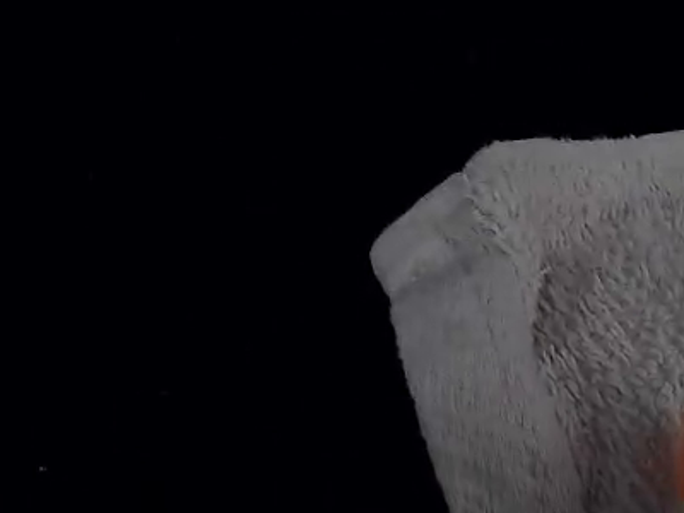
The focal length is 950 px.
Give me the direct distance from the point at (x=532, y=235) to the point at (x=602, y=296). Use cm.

About 1.5 cm, straight-line.

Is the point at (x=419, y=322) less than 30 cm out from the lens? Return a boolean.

True

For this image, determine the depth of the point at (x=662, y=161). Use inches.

6.1 in.

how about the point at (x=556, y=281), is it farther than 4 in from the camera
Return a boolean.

True

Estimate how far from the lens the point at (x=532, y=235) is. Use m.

I'd estimate 0.141 m.

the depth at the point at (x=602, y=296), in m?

It's about 0.141 m away.

